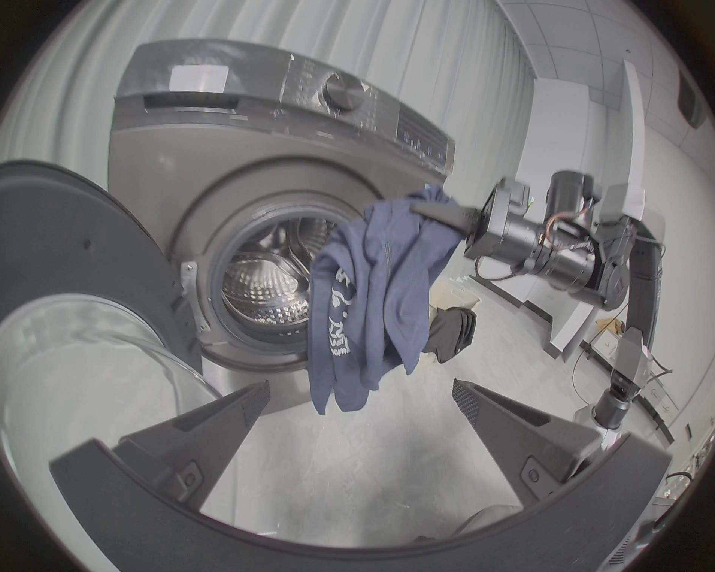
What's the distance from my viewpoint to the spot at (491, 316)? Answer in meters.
1.54 m.
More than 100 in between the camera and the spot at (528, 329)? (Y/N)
N.
